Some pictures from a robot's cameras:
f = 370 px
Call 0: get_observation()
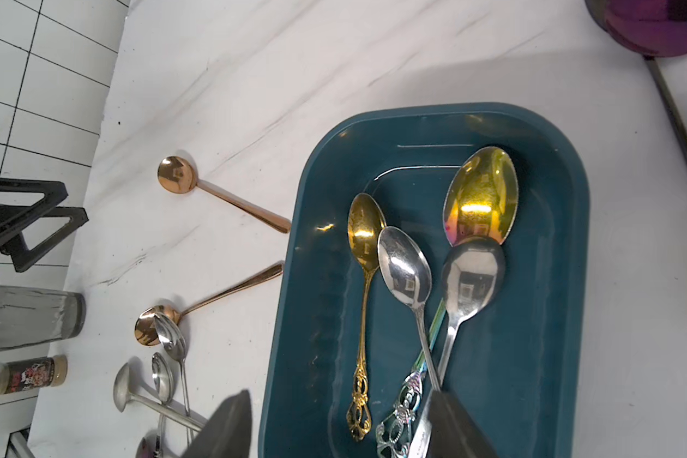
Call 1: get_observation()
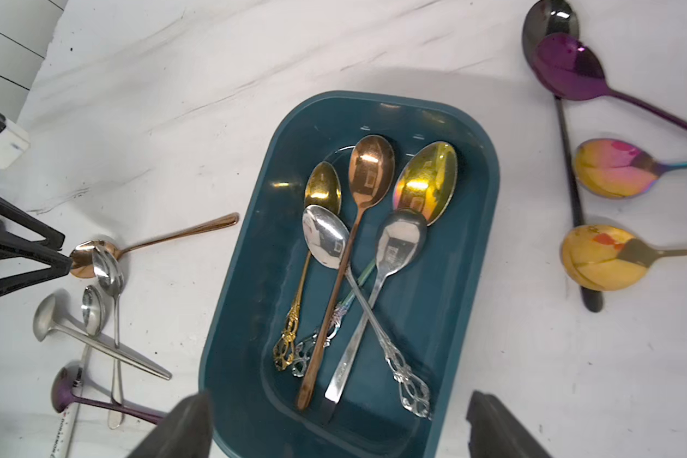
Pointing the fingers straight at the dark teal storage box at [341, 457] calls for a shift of 0.0 in to the right and 6.9 in down.
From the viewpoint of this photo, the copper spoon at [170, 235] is 15.1 in away.
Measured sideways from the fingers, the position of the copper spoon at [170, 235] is 7.0 in to the left.
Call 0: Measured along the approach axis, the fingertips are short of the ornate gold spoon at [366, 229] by 6.5 in.
